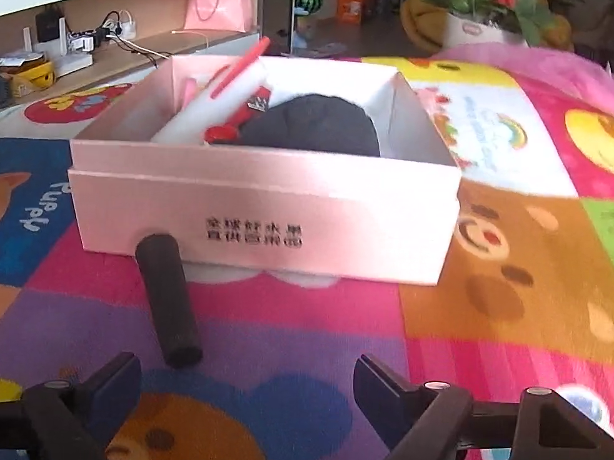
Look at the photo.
(1) If a hand at the photo's centre retreats from the black cylinder at (171,302), does it go left or right?
Solution: right
(2) Pulling the black cylinder at (171,302) to centre it in the picture: is the trailing edge its right or left side?
Solution: left
